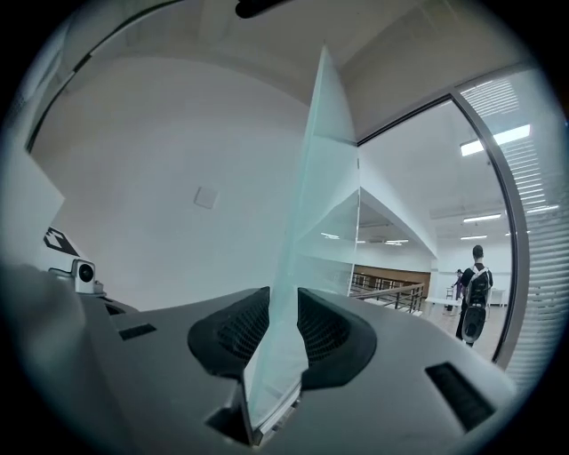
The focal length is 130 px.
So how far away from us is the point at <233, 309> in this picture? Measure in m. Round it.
Close to 0.07 metres.
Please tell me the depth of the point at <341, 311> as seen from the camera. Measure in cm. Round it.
Estimated at 7 centimetres.
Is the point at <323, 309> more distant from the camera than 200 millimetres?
no
